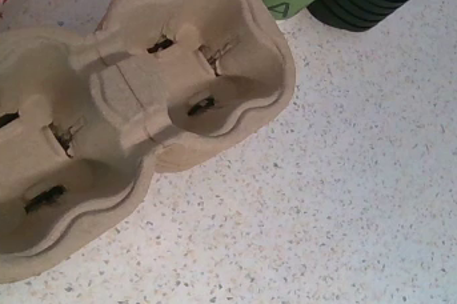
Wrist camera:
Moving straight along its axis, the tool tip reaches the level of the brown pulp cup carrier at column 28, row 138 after 0.161 metres.
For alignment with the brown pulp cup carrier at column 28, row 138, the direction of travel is left.
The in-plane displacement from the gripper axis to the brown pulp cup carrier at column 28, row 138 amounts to 0.107 metres to the left and 0.073 metres down.
